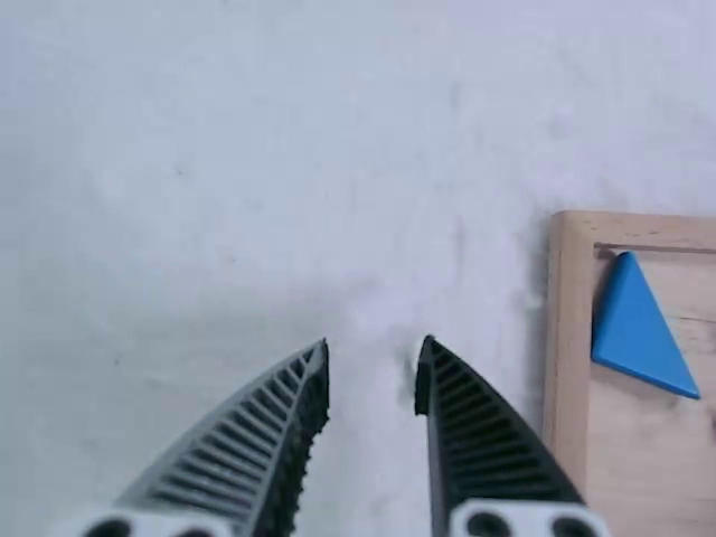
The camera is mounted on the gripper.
<question>In this picture, how far from the camera is point (336, 301)?
[A] 15.6 cm
[B] 10.5 cm</question>
<answer>A</answer>
<question>What depth would a depth sensor at the camera report for point (368, 492)?
[A] 39.8 cm
[B] 24.5 cm
[C] 9.3 cm
[D] 15.1 cm</question>
<answer>D</answer>
<question>I want to know how far point (710, 62) is from the camera.
[A] 32.5 cm
[B] 16.2 cm</question>
<answer>B</answer>
<question>Any idea how far point (669, 388) is from point (336, 301)?
[A] 15.2 cm
[B] 34.7 cm
[C] 23.0 cm
[D] 10.1 cm</question>
<answer>D</answer>
